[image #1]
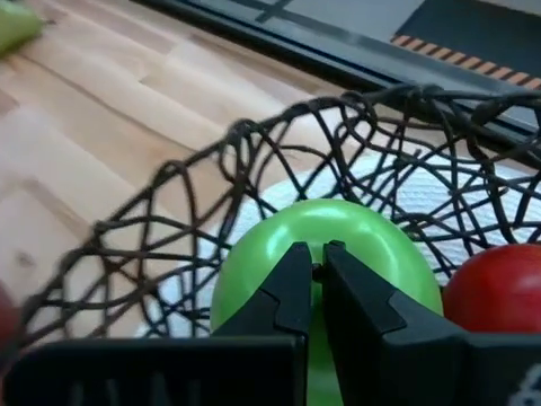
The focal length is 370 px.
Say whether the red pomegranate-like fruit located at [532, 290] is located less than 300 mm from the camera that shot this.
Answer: yes
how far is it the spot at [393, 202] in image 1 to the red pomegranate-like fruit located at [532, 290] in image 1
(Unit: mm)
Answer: 85 mm
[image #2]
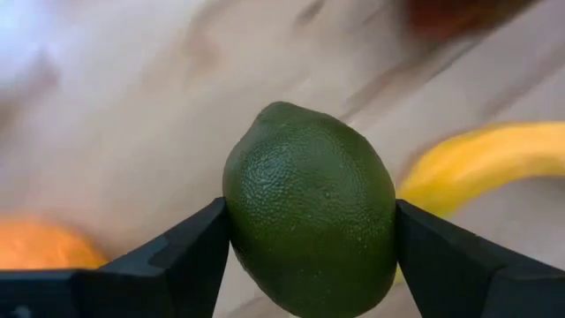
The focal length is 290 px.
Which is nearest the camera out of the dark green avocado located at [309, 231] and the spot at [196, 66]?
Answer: the dark green avocado located at [309, 231]
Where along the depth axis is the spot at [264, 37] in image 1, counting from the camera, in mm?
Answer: 363 mm
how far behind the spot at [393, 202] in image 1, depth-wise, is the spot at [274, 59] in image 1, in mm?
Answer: 156 mm
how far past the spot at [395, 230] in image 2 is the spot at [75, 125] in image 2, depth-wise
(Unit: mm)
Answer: 100 mm
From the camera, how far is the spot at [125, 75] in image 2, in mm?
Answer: 194 mm
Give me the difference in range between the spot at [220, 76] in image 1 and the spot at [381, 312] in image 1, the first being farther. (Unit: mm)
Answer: 298 mm
